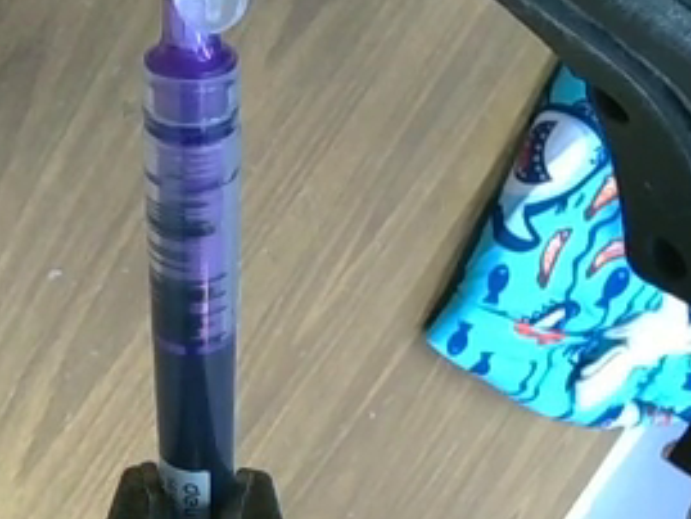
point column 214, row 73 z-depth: 10 centimeters
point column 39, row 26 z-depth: 23 centimeters
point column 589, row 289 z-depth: 40 centimeters
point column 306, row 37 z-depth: 29 centimeters
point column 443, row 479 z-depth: 45 centimeters
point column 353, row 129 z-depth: 32 centimeters
